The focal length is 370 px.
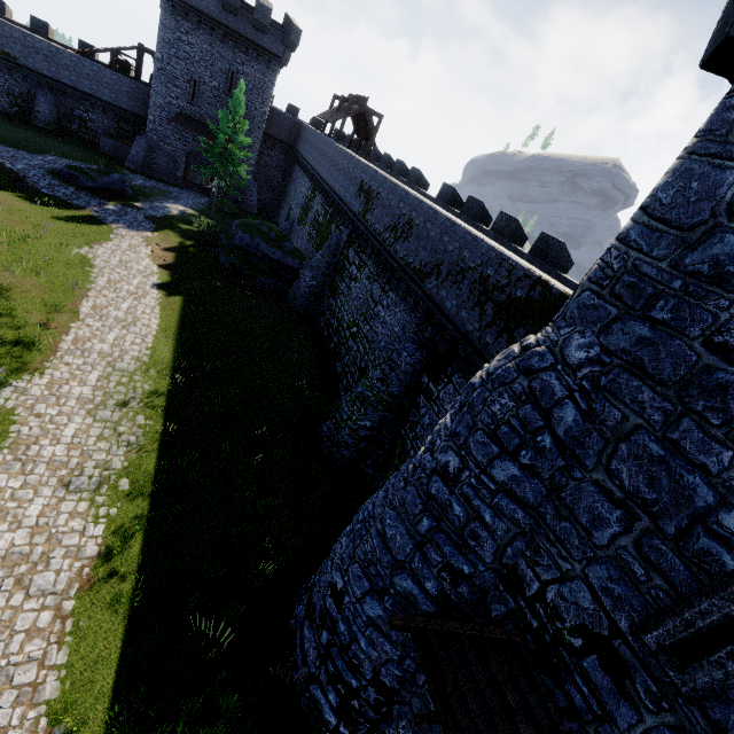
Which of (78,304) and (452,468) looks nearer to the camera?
(452,468)

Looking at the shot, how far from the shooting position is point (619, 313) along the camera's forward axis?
5.10 m

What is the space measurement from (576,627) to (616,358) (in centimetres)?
365

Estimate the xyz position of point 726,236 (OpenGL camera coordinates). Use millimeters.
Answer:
(4137, 1498, -4223)

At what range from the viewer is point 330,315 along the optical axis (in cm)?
2334

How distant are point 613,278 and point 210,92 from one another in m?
42.1

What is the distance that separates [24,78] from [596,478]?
169 feet

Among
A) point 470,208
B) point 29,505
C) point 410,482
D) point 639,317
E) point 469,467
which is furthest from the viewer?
point 470,208

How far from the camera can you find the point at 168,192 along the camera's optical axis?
3425cm

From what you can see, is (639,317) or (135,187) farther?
(135,187)

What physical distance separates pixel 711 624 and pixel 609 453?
1.89 metres

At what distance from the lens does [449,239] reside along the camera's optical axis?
13.1 meters

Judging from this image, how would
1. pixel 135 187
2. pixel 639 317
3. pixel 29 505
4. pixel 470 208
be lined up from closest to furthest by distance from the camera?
1. pixel 639 317
2. pixel 29 505
3. pixel 470 208
4. pixel 135 187

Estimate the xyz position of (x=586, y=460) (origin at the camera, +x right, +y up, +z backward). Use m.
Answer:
(3.08, -1.31, -5.14)

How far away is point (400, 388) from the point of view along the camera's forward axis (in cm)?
1422

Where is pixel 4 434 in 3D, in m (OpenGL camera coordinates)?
(-10.48, -1.94, -10.59)

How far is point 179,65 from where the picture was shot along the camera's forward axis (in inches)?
1288

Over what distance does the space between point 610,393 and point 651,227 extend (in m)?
2.30

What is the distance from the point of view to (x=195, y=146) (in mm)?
36438

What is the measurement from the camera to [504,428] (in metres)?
5.83

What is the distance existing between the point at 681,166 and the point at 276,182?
45.3 metres

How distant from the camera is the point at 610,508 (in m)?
4.77

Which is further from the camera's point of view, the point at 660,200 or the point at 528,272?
the point at 528,272
